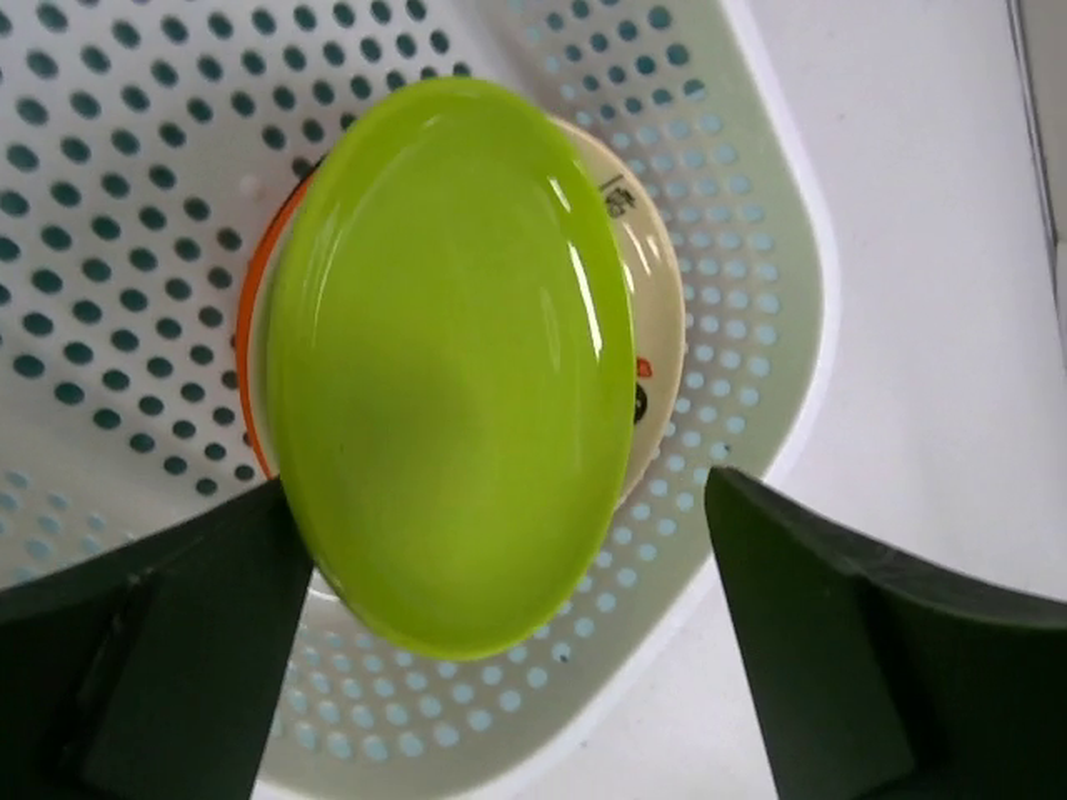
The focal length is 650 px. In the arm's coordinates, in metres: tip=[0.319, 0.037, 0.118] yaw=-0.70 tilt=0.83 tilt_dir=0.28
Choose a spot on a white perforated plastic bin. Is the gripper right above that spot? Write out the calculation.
White perforated plastic bin: at (164, 120)
Spot straight below the gripper: (372, 398)
Gap right in the image ≈ -0.057 m
Gap up in the image ≈ 0.088 m
Image right, in the arm's axes = (cos(yaw), sin(yaw)) = (cos(-0.70), sin(-0.70)) = (0.765, -0.644)
Image up, in the arm's axes = (-sin(yaw), cos(yaw)) = (0.644, 0.765)
Move = gap right * image right + gap up * image up = -0.057 * (0.765, -0.644) + 0.088 * (0.644, 0.765) = (0.013, 0.104) m
Target = tip + move = (0.319, 0.037) + (0.013, 0.104) = (0.332, 0.141) m
Length of the move = sqrt(0.013^2 + 0.104^2) = 0.105 m
Lined up (within 0.02 m)? 0.105 >= 0.02, so no
